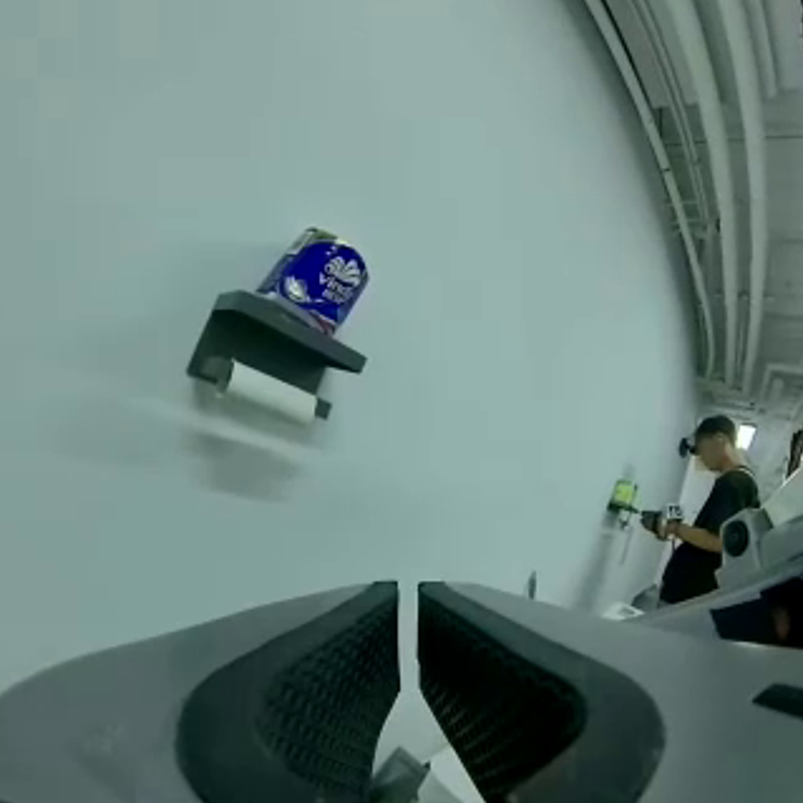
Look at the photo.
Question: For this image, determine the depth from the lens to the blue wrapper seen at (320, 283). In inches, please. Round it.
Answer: ~15 in.

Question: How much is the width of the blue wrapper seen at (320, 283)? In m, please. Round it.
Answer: ~0.09 m.

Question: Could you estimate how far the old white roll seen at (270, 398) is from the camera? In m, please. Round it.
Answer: ~0.37 m.

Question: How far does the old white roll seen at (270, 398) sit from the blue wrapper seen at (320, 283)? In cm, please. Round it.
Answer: ~13 cm.

